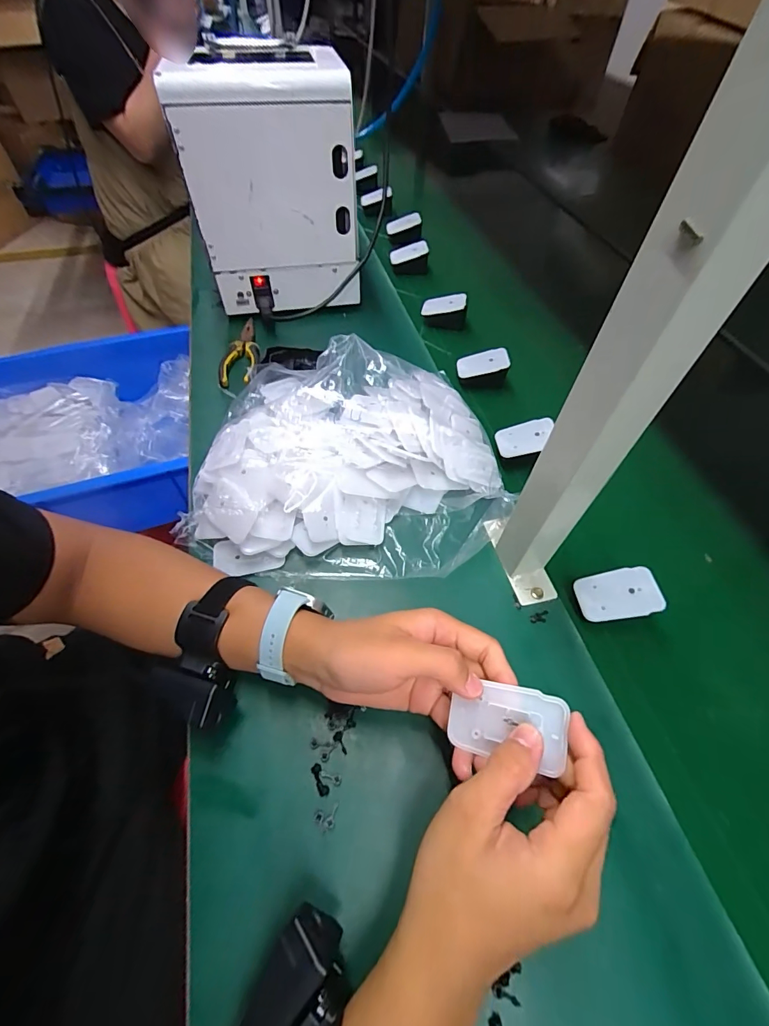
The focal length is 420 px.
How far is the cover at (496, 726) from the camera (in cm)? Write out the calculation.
Opposite edges: (449, 705), (568, 742)
True size across the view: about 7.6 cm
Size in pixels = sqrt((568 - 449)^2 + (742 - 705)^2) = 125 px
Depth = focal length * true size / size in pixels = 420 * 7.6 / 125 = 25.5 cm
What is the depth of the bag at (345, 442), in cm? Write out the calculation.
Opposite edges: (191, 498), (516, 498)
True size across the view: about 36.3 cm
Size in pixels = 516 - 191 = 325 px
Depth = focal length * true size / size in pixels = 420 * 36.3 / 325 = 46.9 cm
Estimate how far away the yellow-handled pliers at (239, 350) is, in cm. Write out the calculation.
Opposite edges: (253, 322), (219, 386)
True size across the view: about 10.4 cm
Size in pixels = sqrt((253 - 219)^2 + (386 - 322)^2) = 72 px
Depth = focal length * true size / size in pixels = 420 * 10.4 / 72 = 60.7 cm
